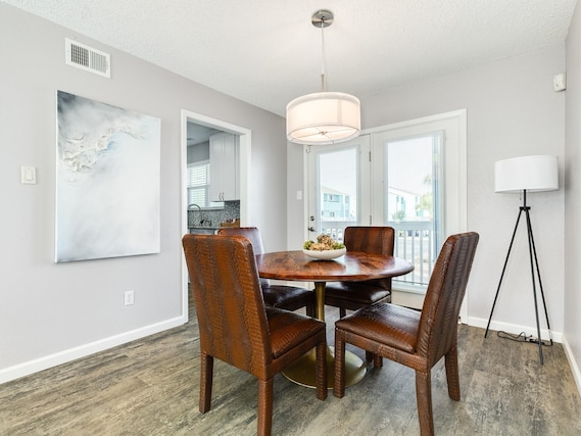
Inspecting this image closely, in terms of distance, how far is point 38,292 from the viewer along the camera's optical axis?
2.10 m

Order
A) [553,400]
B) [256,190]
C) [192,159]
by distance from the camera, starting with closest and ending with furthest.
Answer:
[553,400] < [256,190] < [192,159]

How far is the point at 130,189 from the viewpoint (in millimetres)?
2534

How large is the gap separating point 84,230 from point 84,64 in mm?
1238

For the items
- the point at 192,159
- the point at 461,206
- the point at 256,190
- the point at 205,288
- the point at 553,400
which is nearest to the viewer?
the point at 205,288

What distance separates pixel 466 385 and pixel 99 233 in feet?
8.80

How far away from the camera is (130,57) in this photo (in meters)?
2.61

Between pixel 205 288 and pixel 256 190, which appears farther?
pixel 256 190

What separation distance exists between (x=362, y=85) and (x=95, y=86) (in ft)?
8.16

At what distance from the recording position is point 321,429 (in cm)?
152

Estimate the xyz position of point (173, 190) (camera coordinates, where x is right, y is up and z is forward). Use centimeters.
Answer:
(-111, 26, 293)

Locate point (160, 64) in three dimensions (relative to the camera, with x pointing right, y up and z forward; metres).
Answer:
(-1.17, 1.37, 2.80)

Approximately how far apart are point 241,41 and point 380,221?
2265 mm

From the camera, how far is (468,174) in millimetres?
3016

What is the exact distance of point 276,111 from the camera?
4055 mm

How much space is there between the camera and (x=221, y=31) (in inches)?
92.3

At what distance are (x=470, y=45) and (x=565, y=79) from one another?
759 millimetres

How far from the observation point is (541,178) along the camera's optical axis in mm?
2274

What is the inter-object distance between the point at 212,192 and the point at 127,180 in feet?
7.56

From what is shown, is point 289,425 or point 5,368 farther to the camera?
point 5,368

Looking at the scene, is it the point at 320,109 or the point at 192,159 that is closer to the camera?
the point at 320,109

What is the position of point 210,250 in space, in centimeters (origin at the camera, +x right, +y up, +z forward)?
(-34, -14, 134)

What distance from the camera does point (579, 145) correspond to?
2.06 meters
